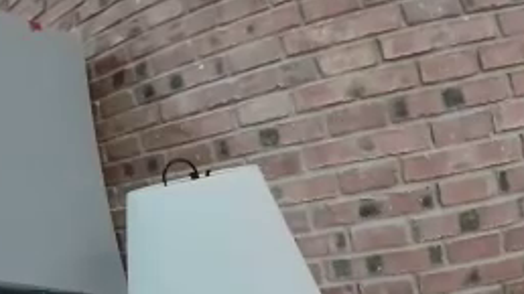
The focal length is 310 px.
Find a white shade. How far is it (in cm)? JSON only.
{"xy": [210, 238], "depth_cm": 24.5}
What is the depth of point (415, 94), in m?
0.511
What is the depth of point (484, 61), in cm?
46.0
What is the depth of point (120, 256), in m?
0.727
